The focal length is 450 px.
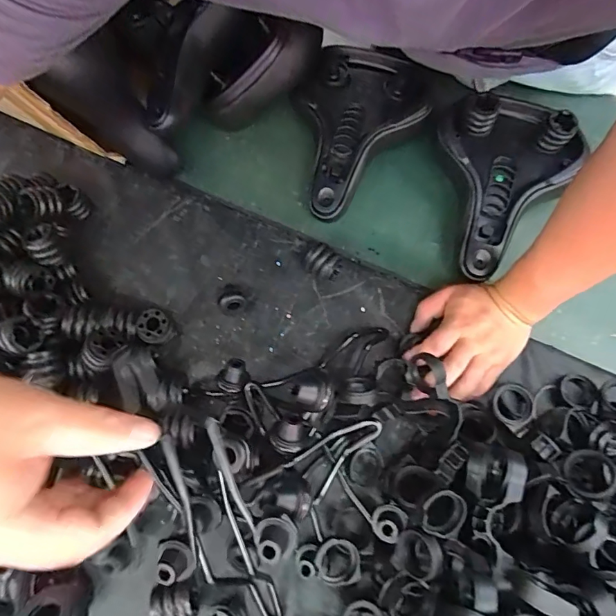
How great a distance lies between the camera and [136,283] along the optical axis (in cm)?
53.8

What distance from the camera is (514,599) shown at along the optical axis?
353 millimetres

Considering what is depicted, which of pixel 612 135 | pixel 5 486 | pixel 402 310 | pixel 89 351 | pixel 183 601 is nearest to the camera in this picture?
pixel 5 486

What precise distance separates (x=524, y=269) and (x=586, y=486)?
0.219m

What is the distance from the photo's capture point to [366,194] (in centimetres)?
59.9

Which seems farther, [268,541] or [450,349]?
[450,349]

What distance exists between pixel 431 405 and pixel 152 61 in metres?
0.513

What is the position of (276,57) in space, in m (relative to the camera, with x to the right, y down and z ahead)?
(-0.035, -0.281, 0.500)

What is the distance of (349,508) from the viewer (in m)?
0.456

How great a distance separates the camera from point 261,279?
54.3 cm

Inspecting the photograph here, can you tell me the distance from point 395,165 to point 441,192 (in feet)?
0.236

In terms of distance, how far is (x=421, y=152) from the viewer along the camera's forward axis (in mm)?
603

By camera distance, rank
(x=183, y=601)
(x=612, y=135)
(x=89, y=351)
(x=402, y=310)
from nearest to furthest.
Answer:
(x=612, y=135)
(x=183, y=601)
(x=89, y=351)
(x=402, y=310)

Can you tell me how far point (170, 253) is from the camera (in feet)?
1.818

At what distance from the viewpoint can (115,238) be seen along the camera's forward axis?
562mm

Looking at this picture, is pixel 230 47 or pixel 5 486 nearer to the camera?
pixel 5 486

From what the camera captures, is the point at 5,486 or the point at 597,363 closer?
the point at 5,486

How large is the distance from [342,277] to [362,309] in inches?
1.86

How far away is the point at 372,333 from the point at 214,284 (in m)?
0.199

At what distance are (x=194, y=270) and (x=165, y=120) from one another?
0.564 feet

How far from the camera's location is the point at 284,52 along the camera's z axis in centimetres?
49.6

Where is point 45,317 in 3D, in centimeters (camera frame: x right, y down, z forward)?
(-27.5, 1.0, 46.7)

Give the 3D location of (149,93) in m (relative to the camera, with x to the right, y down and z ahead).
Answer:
(-0.187, -0.253, 0.525)
